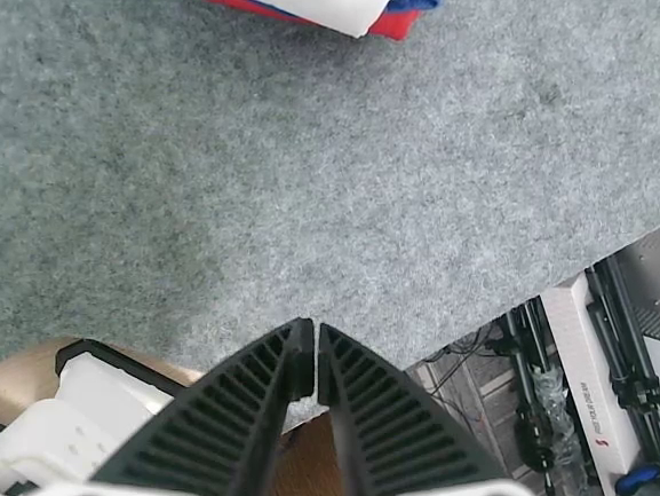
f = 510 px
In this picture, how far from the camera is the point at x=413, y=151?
0.257 m.

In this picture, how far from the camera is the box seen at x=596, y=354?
1.046 m.

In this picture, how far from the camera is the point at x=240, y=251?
0.242 m.

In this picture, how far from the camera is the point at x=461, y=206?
0.270 m.

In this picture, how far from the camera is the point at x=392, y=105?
0.251 m.

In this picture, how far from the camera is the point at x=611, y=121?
0.286 m.

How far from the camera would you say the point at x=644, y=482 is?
It's 1.108 m away.

